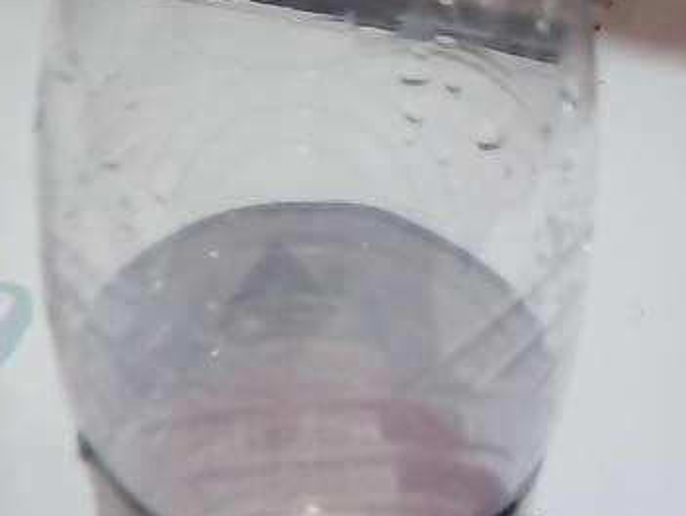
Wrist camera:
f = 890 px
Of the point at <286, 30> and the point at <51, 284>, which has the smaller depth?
The point at <51, 284>.
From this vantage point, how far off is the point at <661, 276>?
~33.5 centimetres.
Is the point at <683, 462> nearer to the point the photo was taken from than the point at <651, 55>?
Yes.
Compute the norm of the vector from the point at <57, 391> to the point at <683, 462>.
~18.7 centimetres.
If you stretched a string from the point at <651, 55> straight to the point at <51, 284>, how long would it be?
~33.9 centimetres.
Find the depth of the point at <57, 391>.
~27.5 centimetres.
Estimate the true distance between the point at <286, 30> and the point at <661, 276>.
~25.2 centimetres.
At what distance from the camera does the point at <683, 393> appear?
~29.1 centimetres.
